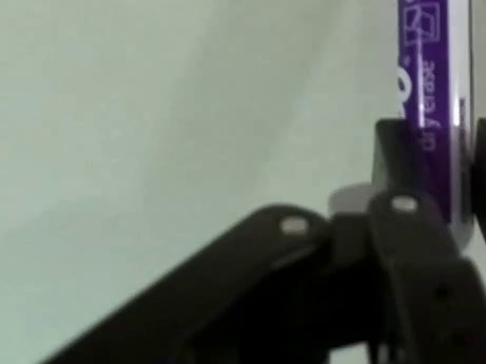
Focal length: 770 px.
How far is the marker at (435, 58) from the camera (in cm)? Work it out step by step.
True span ≈ 1.6 cm
Edge pixels: (397, 59), (471, 58)
Apparent span = sqrt((471 - 397)^2 + (59 - 58)^2) = 74 px
Depth = focal length * true span / apparent span = 770 * 1.6 / 74 = 16.6 cm
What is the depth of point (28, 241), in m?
0.213
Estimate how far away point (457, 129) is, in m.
0.161
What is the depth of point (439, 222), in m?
0.124
